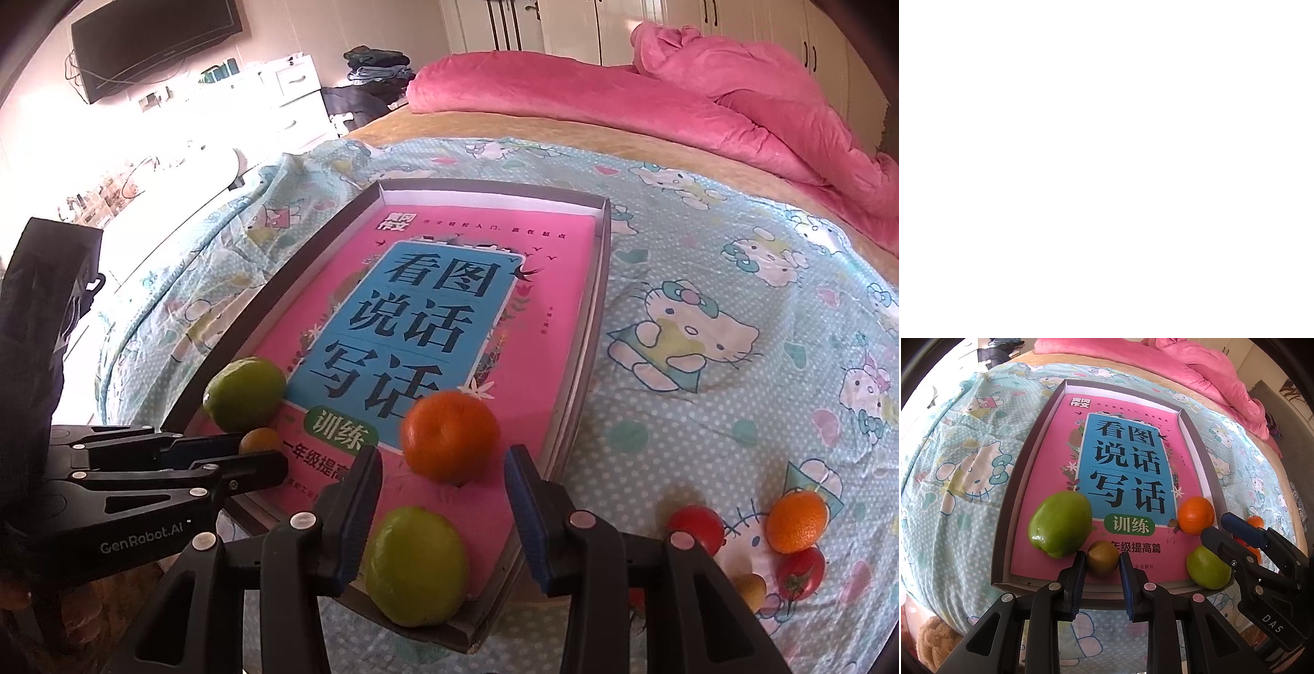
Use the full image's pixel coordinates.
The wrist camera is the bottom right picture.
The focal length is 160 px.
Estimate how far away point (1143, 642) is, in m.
0.114
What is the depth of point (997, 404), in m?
0.179
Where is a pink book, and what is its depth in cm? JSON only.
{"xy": [1056, 447], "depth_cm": 16.4}
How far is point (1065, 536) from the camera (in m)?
0.100
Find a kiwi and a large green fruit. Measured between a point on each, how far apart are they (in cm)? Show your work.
Kiwi: at (1103, 561), depth ~ 10.9 cm
Large green fruit: at (1061, 524), depth ~ 9.9 cm
Gap in the image plane ~ 3.8 cm
Depth gap = 10.9 - 9.9 = 1.0 cm
Straight-line distance = sqrt(gap in the image plane**2 + depth gap**2) = sqrt(3.8**2 + 1.0**2) = 3.9 cm
